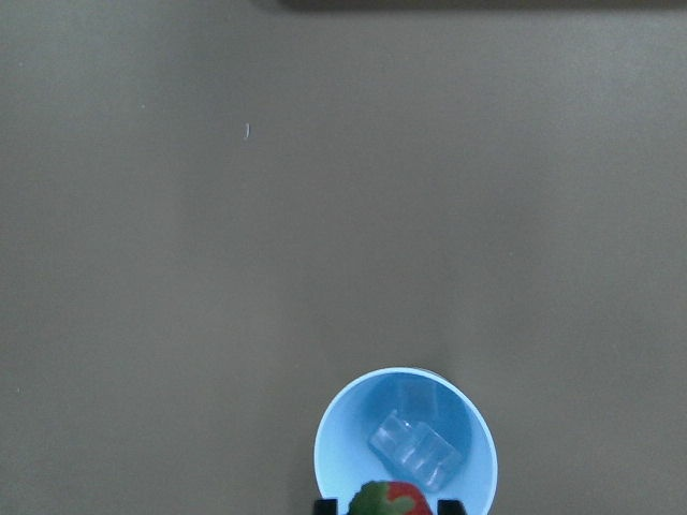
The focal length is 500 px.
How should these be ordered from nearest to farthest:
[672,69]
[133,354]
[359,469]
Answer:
[359,469] < [672,69] < [133,354]

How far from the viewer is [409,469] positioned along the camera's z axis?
0.276 m

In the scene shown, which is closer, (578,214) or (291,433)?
(578,214)

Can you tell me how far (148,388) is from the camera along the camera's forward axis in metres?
0.325

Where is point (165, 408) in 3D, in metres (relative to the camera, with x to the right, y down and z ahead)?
(-0.116, 0.099, 0.321)

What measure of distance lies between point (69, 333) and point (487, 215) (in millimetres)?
288

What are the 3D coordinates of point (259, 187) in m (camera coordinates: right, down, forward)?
(-0.055, -0.045, 0.322)

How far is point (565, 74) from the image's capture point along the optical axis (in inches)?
11.39

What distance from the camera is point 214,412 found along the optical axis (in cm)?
31.4

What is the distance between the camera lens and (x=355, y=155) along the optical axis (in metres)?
0.311

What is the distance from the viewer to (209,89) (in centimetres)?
33.5

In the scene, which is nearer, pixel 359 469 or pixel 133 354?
pixel 359 469

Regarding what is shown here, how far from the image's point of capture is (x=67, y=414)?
13.20 inches

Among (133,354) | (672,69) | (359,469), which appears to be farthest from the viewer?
(133,354)

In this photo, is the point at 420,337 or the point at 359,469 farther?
the point at 420,337

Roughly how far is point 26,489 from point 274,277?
0.227 metres

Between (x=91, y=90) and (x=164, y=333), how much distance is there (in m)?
0.182

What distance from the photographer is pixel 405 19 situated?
1.023 ft

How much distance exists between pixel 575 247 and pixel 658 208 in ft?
0.158

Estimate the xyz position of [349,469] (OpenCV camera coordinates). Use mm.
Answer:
(2, 107, 248)

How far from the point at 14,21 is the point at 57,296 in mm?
214

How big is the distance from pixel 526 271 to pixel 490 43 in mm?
140

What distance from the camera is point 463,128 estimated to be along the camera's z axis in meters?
0.299
